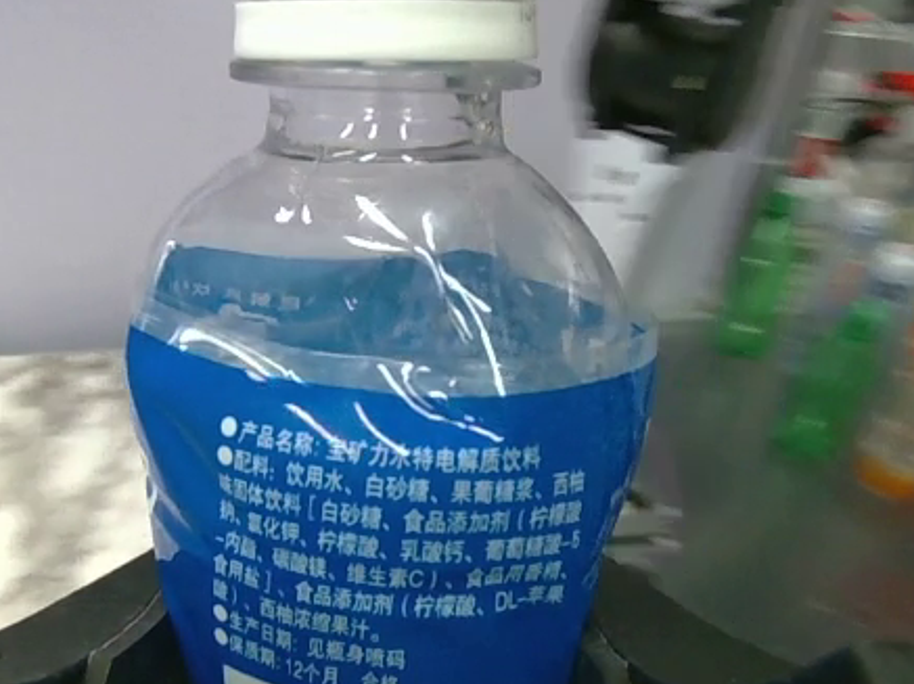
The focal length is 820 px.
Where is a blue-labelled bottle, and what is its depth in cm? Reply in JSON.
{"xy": [387, 358], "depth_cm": 7.6}
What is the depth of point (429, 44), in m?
0.08
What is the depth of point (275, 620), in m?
0.08
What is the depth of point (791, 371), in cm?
81.8
